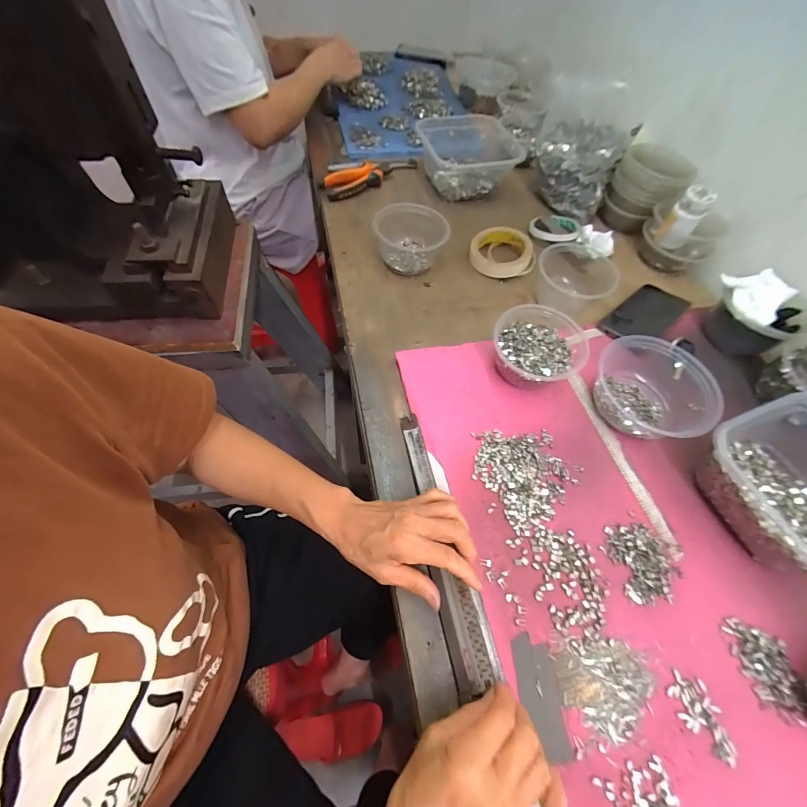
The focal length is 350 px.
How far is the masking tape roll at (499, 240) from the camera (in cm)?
59.3
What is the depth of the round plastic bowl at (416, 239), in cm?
55.8
